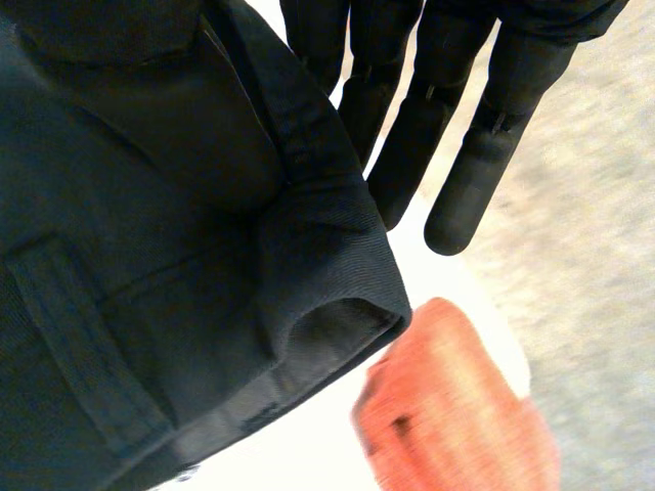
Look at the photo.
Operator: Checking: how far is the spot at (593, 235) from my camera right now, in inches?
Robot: About 22.0 in.
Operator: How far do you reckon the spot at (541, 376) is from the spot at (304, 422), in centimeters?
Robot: About 53.9 cm.
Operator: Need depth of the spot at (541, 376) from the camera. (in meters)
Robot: About 0.641 m.
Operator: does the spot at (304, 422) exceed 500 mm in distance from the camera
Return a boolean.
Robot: False
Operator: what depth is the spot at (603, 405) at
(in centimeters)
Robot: About 60.8 cm.
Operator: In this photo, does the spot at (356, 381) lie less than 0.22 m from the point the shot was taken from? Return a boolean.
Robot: False
